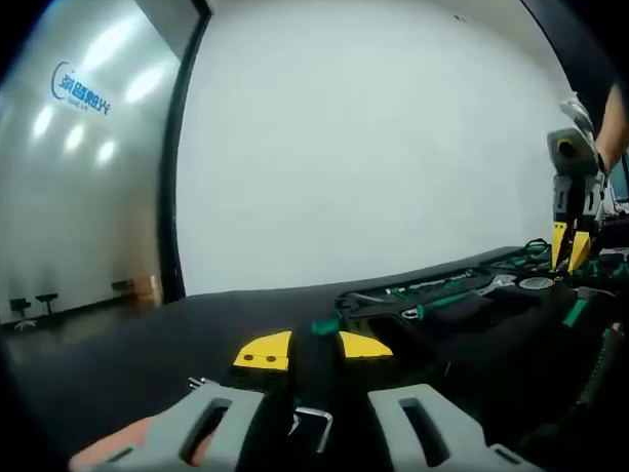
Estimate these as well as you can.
The point at (x=284, y=196) sits deeper in the scene than the toolbox near (x=464, y=319), by forty-eight centimetres.
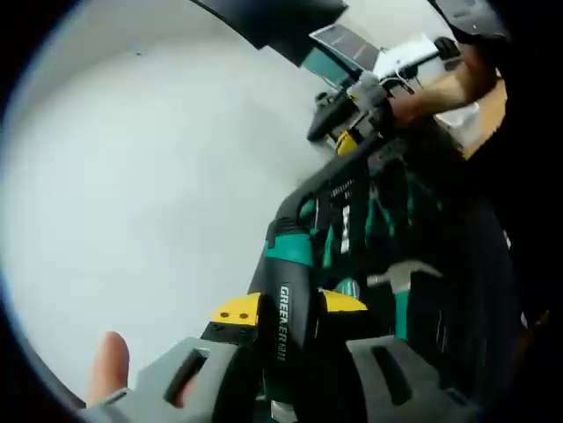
The open black toolbox near (x=413, y=256) sits deeper in the scene than the black screwdriver handle near (x=283, y=304), by nine centimetres.
